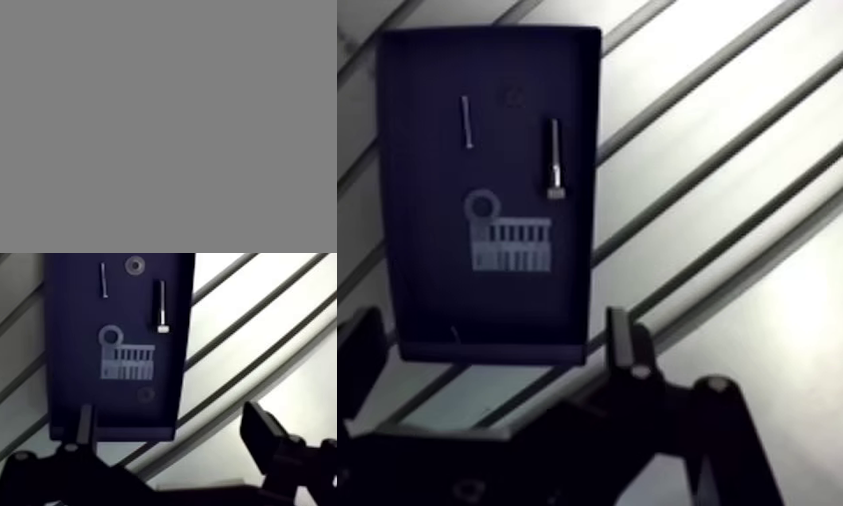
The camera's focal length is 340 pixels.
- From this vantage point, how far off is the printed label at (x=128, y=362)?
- Approximately 32.3 cm
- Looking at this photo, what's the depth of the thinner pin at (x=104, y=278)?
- Approximately 28.4 cm
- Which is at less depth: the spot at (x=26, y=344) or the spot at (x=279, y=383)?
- The spot at (x=26, y=344)
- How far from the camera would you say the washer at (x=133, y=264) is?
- Approximately 28.8 cm
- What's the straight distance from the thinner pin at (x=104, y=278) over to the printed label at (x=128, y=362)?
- Approximately 8.4 cm
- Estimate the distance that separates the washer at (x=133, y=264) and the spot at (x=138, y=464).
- Approximately 22.0 cm
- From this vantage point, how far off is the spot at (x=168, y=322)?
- Approximately 31.5 cm
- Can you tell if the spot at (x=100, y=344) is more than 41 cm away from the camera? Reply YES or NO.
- NO
